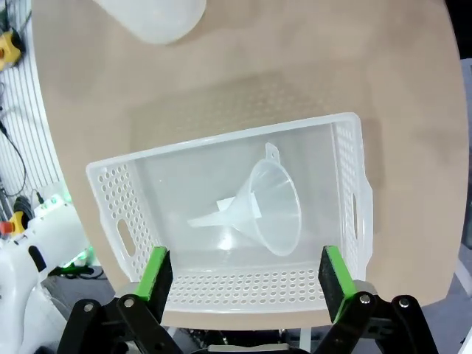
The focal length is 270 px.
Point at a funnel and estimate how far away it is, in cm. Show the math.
Pixel: (269, 210)
Endpoints: (238, 191), (294, 248)
Span in pixels = √((294 − 238)² + (248 − 191)²) = 80 px
Physical span ≈ 10.6 cm
Depth = focal length × physical span ÷ span in pixels = 270 × 10.6 ÷ 80 = 35.8 cm
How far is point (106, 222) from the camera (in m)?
0.292
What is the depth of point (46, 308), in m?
1.844
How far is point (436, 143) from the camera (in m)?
0.257
